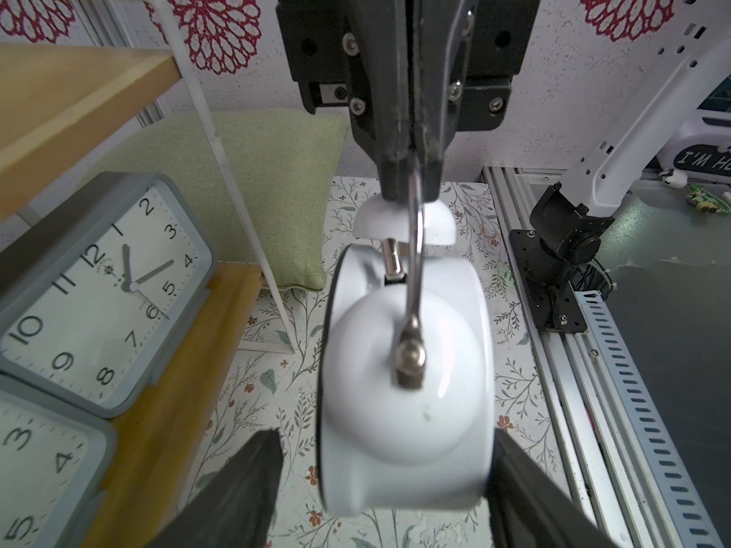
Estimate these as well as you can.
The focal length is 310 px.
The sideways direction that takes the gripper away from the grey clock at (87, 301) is right.
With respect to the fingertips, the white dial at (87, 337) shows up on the left side of the frame.
